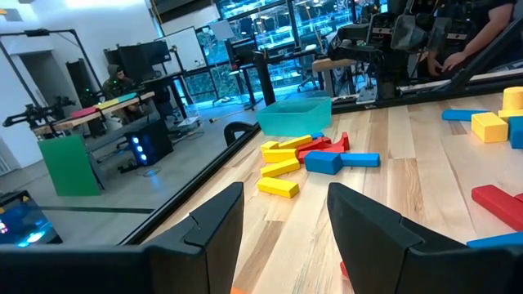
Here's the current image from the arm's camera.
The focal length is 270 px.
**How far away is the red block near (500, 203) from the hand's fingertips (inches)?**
12.2 inches

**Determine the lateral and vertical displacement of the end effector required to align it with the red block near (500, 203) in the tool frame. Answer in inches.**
9.8 inches right; 3.9 inches down

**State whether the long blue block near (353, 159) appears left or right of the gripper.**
right

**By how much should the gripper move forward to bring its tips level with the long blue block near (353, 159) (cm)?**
33.7 centimetres

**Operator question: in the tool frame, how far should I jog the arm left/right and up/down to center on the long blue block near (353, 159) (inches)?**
5.8 inches right; 4.8 inches down

